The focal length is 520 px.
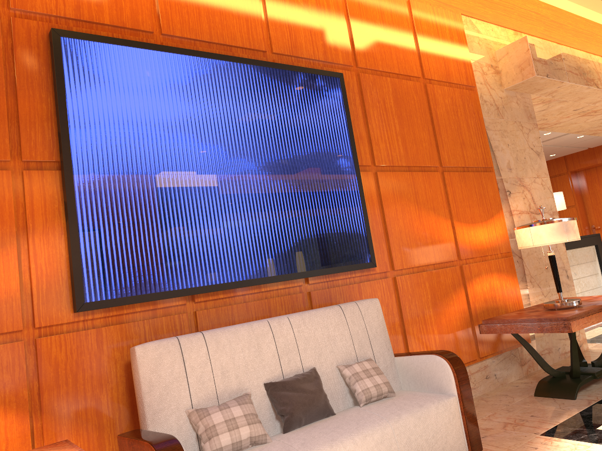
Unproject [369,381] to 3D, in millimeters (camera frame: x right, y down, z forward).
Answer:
(378, 978, 2871)

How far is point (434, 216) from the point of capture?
4.23m

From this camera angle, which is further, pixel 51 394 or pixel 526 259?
pixel 526 259

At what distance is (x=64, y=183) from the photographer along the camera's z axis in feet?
8.39

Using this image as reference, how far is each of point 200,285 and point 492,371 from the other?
276 centimetres

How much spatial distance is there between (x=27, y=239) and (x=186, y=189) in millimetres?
837

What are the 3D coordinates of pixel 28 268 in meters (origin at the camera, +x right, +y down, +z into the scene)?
(-1.28, 0.30, 2.45)

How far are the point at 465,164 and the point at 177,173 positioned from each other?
9.06ft

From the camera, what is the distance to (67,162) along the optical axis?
8.46 feet

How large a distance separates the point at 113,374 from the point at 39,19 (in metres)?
1.87

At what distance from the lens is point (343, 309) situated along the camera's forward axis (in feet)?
10.4

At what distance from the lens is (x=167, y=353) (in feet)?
8.11

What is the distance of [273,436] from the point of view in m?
2.53

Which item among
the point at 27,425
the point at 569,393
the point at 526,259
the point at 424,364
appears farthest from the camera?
the point at 526,259

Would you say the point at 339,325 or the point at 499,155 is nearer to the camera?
the point at 339,325

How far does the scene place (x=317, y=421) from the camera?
2.66 meters

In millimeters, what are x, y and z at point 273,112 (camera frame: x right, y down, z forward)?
(-183, -605, 3415)

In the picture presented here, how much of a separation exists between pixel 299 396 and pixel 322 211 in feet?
4.13

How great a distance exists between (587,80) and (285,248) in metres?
4.45

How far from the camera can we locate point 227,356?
8.59 ft

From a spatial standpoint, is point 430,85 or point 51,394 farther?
point 430,85

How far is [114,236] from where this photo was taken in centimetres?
265

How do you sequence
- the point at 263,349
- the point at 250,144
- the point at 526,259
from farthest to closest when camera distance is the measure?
the point at 526,259 > the point at 250,144 > the point at 263,349
